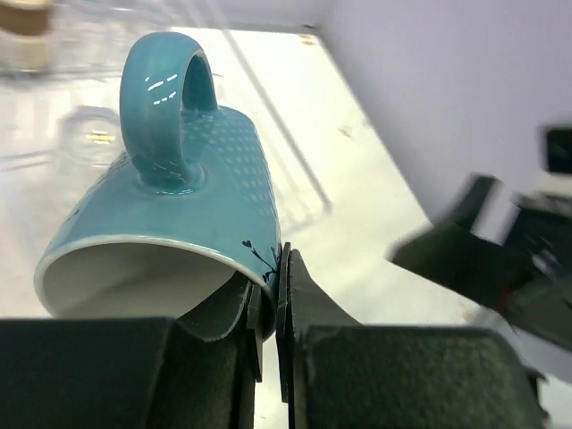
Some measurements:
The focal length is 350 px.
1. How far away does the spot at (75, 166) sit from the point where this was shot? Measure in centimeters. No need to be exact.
40
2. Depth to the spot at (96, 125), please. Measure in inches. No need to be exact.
17
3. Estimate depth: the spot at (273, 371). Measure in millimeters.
429
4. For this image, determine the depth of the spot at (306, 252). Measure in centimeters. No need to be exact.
53
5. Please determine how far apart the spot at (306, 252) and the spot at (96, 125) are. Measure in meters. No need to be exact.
0.33
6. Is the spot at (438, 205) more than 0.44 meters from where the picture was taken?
Yes.
